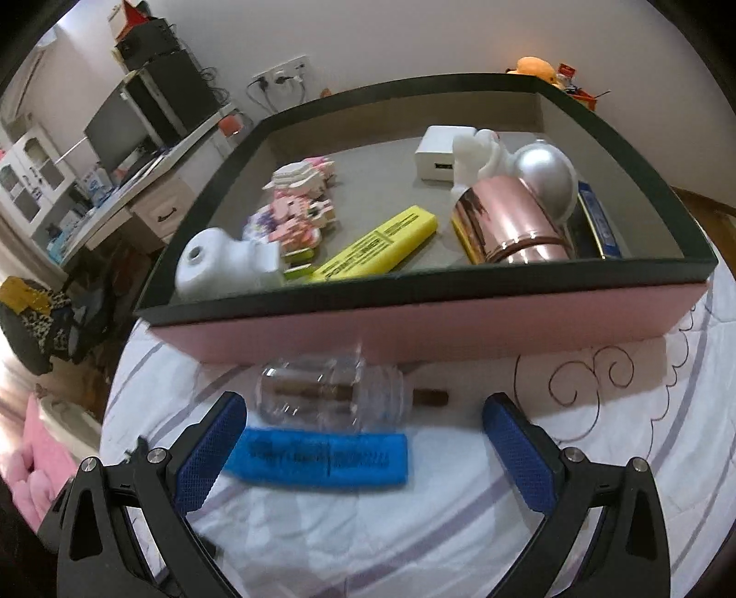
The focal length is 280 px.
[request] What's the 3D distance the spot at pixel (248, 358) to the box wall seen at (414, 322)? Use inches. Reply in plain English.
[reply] roughly 3.6 inches
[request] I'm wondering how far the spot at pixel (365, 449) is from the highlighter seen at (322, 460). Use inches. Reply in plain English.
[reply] Roughly 0.7 inches.
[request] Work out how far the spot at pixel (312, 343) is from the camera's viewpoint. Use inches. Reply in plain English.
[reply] 4.4 inches.
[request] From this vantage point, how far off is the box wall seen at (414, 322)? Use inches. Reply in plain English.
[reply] Estimated at 3.6 inches.
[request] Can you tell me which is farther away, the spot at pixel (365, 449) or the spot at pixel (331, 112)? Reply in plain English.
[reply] Looks like the spot at pixel (331, 112).
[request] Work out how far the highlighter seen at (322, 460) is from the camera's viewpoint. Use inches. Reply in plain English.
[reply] Roughly 4.0 inches from the viewpoint.
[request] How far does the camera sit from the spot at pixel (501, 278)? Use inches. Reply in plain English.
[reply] Somewhere near 2.8 inches.
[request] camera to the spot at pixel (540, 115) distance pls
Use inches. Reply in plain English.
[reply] Estimated at 6.9 inches.
